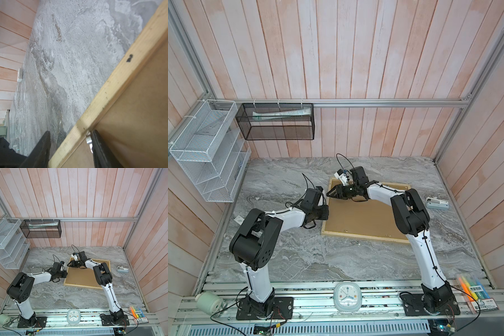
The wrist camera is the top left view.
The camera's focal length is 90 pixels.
Input: Could you work out the full three-part move from my fingertips to the board at column 161, row 102 (cm)?
Output: 6cm right / 5cm up / 1cm back
